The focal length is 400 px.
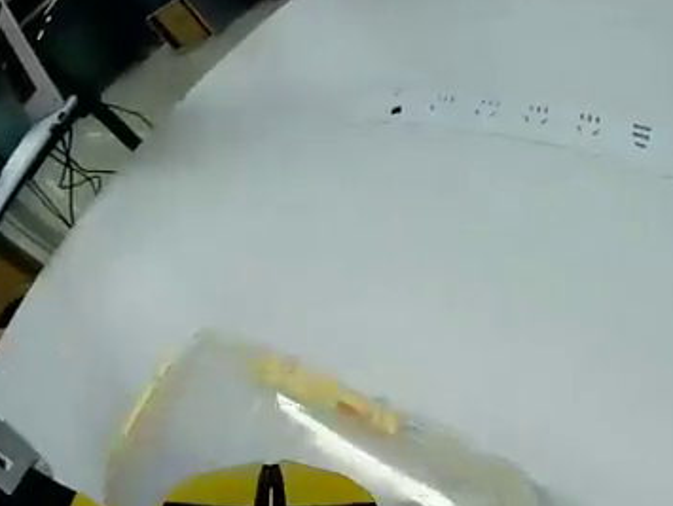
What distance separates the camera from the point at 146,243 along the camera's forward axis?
41.4 centimetres

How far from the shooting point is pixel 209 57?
355.5 cm

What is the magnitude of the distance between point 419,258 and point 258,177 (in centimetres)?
20.1

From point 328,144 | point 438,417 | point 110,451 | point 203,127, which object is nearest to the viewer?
point 438,417

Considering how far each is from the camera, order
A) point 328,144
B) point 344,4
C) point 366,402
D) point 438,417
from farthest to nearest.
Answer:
1. point 344,4
2. point 328,144
3. point 366,402
4. point 438,417

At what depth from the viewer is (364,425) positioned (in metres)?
0.20

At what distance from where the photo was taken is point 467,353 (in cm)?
19.7

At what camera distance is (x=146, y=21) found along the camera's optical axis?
14.219ft

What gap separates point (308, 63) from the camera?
0.51 meters

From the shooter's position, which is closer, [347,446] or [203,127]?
[347,446]

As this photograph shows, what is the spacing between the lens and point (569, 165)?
0.23 m

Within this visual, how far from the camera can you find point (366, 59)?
43.7 centimetres

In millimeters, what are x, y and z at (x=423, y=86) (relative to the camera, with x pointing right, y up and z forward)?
(88, 158, 355)

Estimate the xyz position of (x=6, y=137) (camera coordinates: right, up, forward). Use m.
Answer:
(-3.919, 1.569, 3.538)

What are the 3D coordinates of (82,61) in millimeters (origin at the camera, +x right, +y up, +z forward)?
(-3259, 2727, 4183)

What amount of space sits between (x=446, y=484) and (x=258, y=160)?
1.120 feet

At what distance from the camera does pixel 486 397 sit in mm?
179

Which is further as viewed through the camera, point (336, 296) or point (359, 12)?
point (359, 12)

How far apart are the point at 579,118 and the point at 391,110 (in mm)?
169

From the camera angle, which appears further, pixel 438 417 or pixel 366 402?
pixel 366 402

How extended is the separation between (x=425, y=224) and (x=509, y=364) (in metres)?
0.11

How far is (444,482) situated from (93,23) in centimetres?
597.5

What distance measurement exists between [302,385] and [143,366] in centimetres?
15.8
